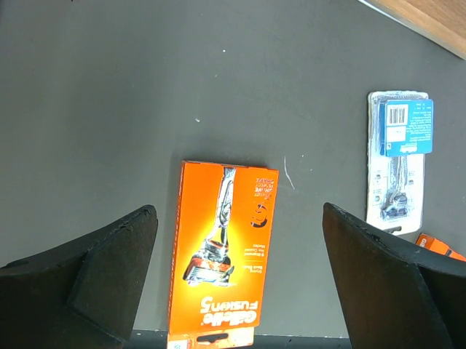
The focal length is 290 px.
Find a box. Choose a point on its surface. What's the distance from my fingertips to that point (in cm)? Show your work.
Where the fingertips would meet: pixel (238, 211), depth ≈ 14.9 cm
Box: pixel (226, 200), depth ≈ 28.5 cm
Forward = object depth - fingertip depth = 28.5 - 14.9 = 13.6 cm
Right of the fingertips ≈ -1.2 cm
Down from the fingertips ≈ 0.6 cm
Total distance = √(forward² + right² + down²) = √(13.6² + (-1.2)² + 0.6²) = 13.7 cm
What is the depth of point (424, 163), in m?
0.400
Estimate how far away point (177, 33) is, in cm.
27.1
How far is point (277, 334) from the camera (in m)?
0.357
